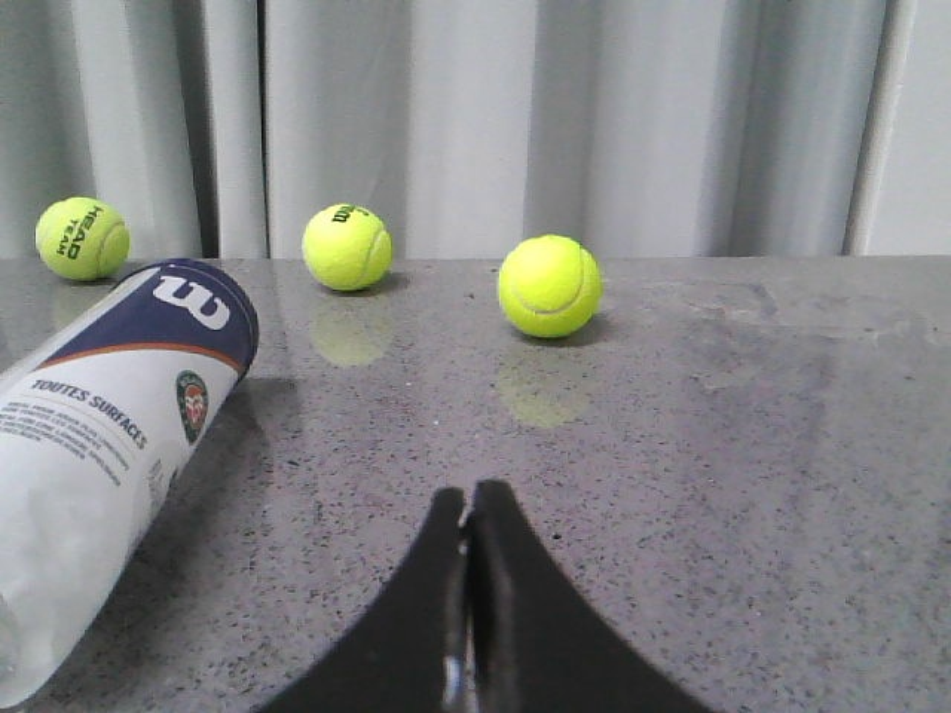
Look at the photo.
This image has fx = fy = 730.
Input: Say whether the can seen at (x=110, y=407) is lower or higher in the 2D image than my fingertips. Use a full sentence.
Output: In the 2D image, the can seen at (x=110, y=407) appears higher than the fingertips.
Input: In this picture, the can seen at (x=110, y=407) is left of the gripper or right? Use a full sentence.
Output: For alignment with the can seen at (x=110, y=407), the direction of travel is left.
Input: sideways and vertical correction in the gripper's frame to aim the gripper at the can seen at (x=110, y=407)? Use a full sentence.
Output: The alignment correction needed for the can seen at (x=110, y=407) in the gripper's own frame is 123 mm to the left and 36 mm down.
